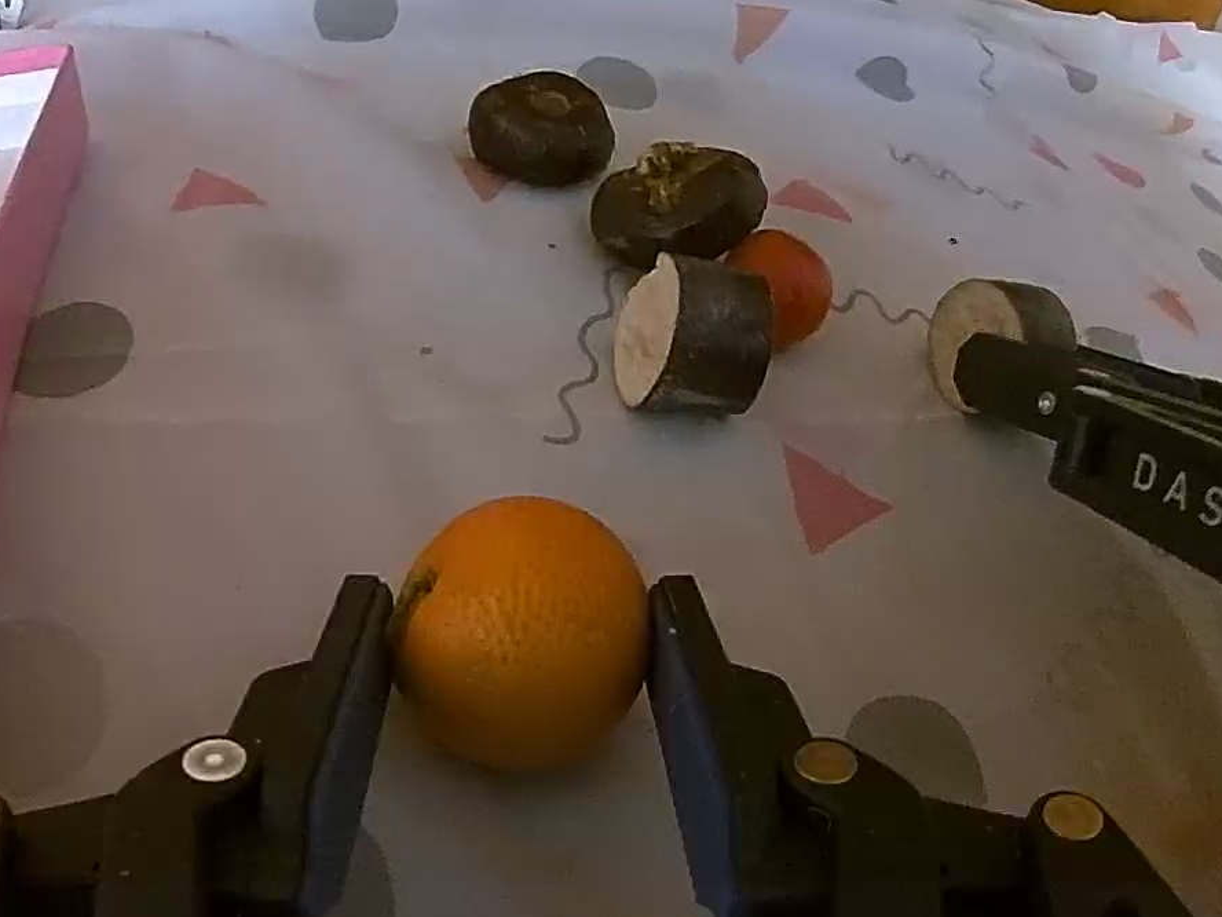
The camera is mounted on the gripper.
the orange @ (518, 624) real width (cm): 3.4
